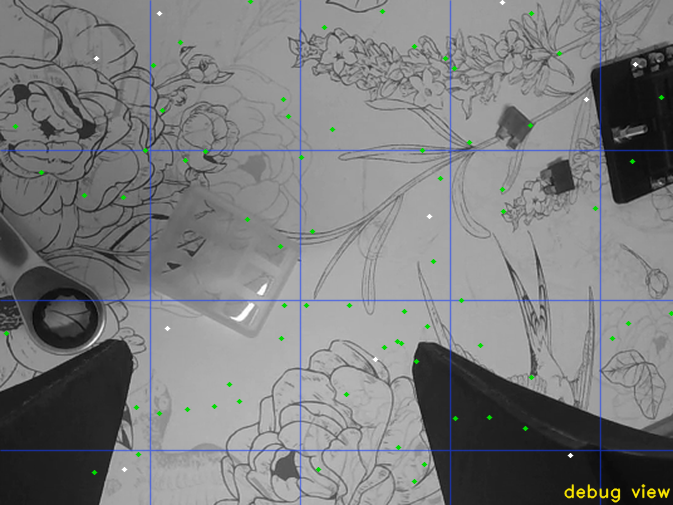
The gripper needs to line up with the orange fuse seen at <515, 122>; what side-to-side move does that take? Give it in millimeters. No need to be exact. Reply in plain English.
Should be 144 millimeters right.
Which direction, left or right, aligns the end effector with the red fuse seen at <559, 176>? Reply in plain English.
It's right for the red fuse seen at <559, 176>.
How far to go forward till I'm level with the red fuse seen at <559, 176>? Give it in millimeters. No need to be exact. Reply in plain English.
The red fuse seen at <559, 176> is 159 millimeters ahead.
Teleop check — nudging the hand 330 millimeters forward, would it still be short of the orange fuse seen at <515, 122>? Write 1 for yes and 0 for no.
0
